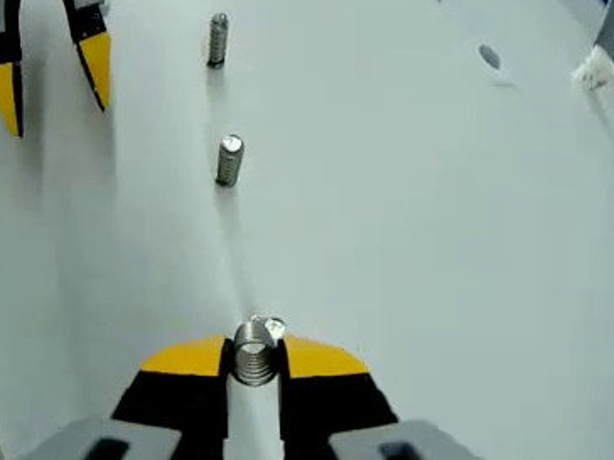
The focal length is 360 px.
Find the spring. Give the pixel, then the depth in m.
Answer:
(253,354), 0.117 m

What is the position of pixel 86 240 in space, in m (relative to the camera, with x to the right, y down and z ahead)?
(-0.154, 0.012, 0.218)

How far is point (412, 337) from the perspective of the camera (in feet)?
0.884

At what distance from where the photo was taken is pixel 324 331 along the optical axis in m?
0.252

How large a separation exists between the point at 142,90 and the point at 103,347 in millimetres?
208

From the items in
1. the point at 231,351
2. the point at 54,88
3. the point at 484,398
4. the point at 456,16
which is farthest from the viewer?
the point at 456,16

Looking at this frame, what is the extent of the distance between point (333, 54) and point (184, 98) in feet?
0.511

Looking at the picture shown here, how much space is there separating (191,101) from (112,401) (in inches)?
9.49

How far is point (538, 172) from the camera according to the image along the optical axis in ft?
1.209

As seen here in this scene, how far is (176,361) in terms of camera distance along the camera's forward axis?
0.298ft

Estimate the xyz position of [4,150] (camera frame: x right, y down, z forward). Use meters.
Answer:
(-0.247, -0.055, 0.209)

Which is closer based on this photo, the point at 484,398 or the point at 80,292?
the point at 80,292

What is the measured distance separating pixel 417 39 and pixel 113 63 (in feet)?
1.106

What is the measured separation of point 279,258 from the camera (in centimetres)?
25.6

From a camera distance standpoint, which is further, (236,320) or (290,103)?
(290,103)

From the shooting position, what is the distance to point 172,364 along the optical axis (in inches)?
3.49

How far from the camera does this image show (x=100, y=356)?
202 mm

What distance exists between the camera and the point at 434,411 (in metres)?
0.259
